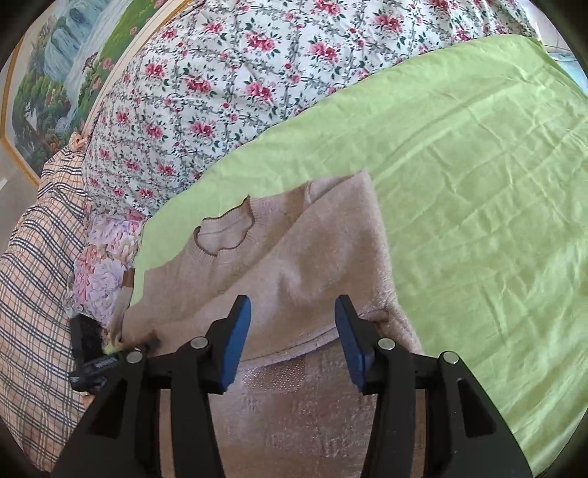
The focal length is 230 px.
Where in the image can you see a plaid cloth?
[37,257]

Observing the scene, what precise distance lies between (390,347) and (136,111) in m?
0.56

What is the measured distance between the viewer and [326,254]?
0.20m

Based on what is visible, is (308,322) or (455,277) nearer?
(455,277)

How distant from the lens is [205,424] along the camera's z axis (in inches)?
1.70

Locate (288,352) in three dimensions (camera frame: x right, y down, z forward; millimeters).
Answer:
(-3, 93, 176)

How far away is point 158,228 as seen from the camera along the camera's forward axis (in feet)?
1.74

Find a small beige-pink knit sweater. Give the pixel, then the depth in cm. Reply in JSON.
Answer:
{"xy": [294, 265], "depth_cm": 21.6}

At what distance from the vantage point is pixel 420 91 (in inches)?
9.53

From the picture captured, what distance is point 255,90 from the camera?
1.126ft

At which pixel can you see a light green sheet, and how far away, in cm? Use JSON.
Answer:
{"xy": [478, 184], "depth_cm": 15.1}

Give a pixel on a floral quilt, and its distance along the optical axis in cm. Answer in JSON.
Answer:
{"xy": [228, 81], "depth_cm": 32.6}

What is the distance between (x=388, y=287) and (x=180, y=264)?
0.36m

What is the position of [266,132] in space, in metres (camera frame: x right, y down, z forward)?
(-0.047, -0.205, 0.384)

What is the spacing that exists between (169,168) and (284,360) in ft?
1.58

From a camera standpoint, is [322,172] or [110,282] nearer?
[322,172]

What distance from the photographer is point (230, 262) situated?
319 millimetres

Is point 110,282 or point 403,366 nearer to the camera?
point 403,366

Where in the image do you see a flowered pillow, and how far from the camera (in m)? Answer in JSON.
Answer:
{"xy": [103, 265], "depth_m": 0.518}

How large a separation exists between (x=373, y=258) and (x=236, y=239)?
22.8 centimetres

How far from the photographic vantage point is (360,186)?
0.22 m

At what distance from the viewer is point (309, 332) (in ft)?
0.56
